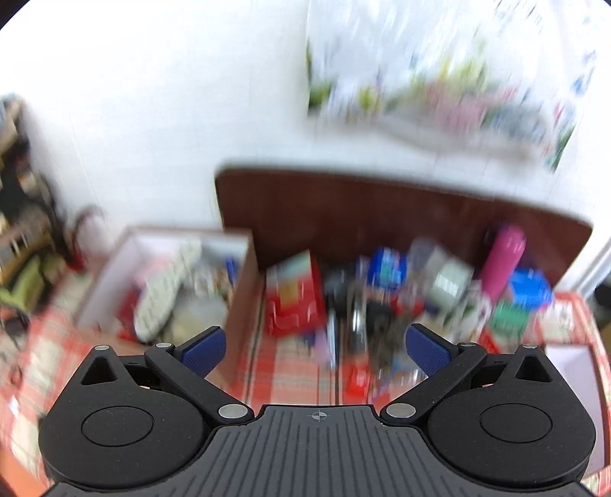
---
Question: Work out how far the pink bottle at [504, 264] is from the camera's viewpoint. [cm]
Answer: 46.1 cm.

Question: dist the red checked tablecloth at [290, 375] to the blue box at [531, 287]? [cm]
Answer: 54.9 cm.

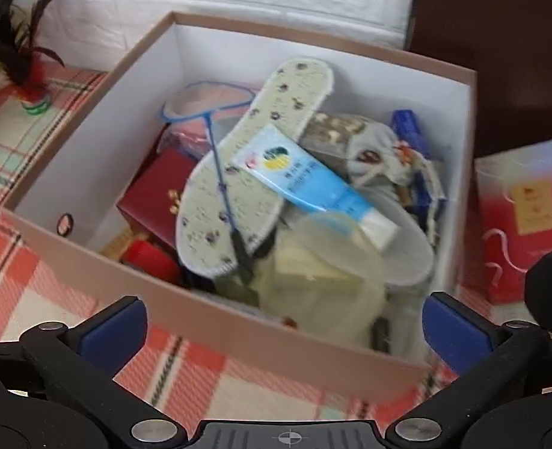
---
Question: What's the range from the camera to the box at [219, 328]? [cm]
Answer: 27.7 cm.

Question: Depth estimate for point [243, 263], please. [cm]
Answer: 31.4 cm.

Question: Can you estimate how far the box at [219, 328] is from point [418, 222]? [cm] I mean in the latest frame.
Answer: 17.0 cm.

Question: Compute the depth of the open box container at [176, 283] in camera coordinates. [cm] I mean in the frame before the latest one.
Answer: 47.9 cm.

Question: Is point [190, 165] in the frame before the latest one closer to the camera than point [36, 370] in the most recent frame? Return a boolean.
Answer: False

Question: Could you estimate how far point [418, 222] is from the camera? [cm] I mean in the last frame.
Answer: 33.6 cm.

